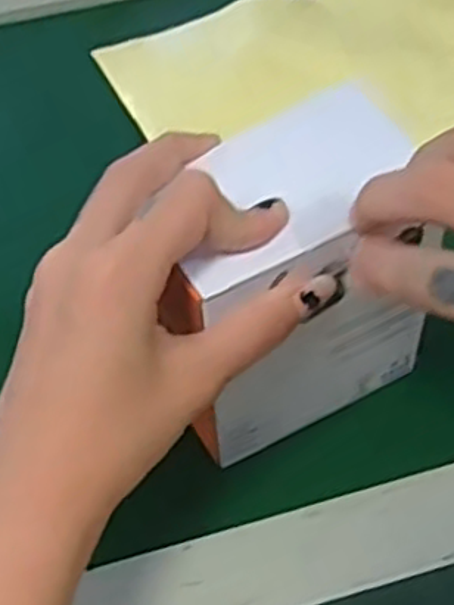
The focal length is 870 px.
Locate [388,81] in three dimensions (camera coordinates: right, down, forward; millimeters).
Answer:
(92, -125, 521)

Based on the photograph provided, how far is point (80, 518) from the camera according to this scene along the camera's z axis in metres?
0.250

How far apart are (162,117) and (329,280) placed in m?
0.245

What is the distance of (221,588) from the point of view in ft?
1.019

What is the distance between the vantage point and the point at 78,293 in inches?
10.00

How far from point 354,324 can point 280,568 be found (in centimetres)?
9.6

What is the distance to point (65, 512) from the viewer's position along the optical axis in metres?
0.245

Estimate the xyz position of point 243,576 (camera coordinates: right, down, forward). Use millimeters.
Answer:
(6, 101, 313)

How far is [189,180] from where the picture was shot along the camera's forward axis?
271 mm

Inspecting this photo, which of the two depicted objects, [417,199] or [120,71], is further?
[120,71]

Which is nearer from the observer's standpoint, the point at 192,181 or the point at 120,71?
the point at 192,181

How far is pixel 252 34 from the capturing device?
555 mm

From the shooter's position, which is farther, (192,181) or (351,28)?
(351,28)

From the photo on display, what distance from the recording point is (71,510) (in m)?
0.247

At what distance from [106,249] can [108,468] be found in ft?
0.216

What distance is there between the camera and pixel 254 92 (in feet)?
1.668

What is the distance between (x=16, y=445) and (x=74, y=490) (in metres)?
0.024

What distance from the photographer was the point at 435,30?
556 millimetres

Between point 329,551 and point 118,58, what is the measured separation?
1.144ft

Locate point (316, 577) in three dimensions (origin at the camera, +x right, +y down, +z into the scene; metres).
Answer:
(0.033, 0.102, 0.315)

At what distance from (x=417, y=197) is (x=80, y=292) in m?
0.099
